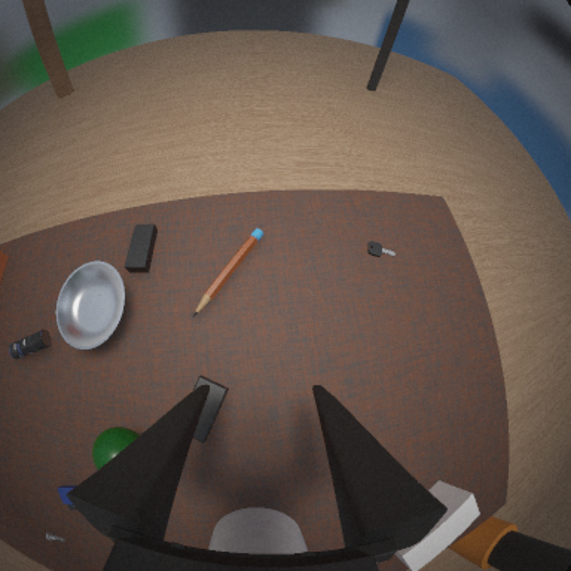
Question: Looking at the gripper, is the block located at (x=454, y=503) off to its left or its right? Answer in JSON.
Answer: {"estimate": "right"}

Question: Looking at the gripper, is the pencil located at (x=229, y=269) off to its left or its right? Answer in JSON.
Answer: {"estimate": "left"}

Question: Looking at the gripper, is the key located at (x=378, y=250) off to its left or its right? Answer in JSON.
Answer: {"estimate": "right"}

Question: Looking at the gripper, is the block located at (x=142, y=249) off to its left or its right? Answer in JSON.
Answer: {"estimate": "left"}

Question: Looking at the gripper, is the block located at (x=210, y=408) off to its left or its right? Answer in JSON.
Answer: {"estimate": "left"}

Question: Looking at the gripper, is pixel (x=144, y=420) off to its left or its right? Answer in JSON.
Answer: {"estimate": "left"}

